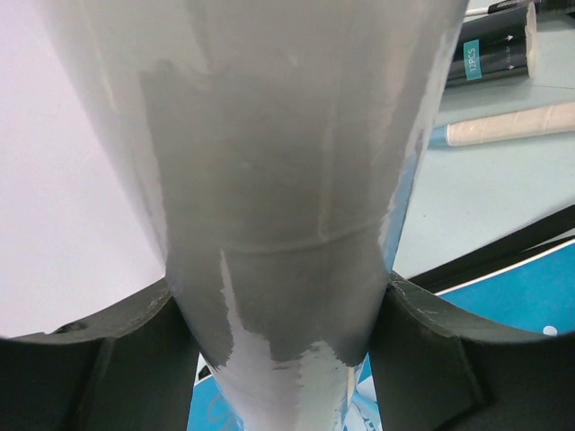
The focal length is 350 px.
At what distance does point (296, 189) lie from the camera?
5.8 centimetres

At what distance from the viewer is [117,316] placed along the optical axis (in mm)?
81

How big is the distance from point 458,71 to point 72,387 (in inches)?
15.46

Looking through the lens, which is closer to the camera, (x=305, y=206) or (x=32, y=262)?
(x=305, y=206)

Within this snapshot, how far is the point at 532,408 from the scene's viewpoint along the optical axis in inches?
1.90

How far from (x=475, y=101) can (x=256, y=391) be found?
1.264 feet

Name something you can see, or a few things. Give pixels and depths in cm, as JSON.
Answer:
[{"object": "tube", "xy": [287, 180], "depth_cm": 5.6}]

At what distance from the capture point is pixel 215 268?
72 mm

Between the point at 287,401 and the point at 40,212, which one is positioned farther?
the point at 40,212

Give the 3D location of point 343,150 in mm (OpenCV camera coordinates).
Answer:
(8, -11, 55)

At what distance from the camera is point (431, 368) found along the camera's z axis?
73 mm

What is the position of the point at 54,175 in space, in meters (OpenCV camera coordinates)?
(-0.377, -0.068, 0.554)

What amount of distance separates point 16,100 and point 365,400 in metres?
0.611

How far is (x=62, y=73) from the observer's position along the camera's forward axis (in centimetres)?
51.8

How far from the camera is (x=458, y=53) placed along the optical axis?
0.338 metres

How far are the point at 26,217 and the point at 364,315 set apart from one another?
631 mm

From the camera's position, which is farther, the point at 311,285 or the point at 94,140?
the point at 94,140

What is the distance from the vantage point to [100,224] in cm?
62.6
